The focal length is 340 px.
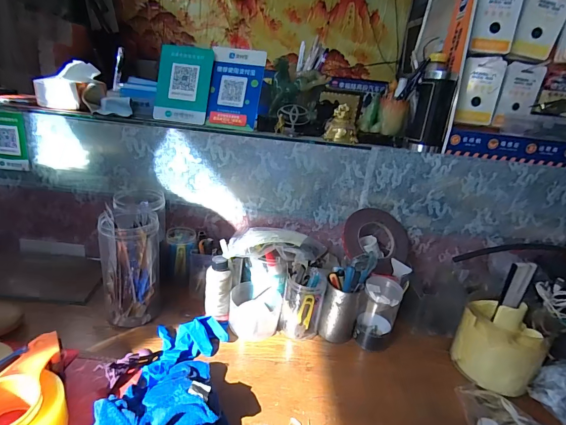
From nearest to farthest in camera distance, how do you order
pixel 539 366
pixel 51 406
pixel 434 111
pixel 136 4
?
pixel 51 406
pixel 539 366
pixel 434 111
pixel 136 4

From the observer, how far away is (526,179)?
73.4cm

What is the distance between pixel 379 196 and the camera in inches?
29.00

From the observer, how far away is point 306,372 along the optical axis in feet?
1.859

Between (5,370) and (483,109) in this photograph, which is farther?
(483,109)

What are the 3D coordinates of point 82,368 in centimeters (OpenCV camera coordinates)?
(-30.3, 23.5, 49.5)

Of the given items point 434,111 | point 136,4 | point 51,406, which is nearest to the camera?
point 51,406

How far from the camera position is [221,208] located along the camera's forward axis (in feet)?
2.412

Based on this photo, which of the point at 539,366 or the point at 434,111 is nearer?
the point at 539,366

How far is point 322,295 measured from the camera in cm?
61.8

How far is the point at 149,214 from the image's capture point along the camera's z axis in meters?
0.610

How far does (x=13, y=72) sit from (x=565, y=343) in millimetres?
2058

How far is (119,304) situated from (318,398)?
0.368 meters

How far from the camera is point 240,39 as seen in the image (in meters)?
2.242

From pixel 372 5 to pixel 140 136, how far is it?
2063 millimetres

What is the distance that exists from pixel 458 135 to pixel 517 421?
498 millimetres

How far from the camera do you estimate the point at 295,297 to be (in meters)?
0.613

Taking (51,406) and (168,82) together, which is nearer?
(51,406)

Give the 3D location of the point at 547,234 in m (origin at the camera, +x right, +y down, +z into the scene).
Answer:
(0.560, 0.047, 0.770)

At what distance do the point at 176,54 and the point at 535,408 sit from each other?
2.970 feet

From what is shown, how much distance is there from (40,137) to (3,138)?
0.081 m

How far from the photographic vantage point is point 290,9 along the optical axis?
2181 mm

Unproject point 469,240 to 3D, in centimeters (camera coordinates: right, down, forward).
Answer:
(39.9, 6.1, 76.7)
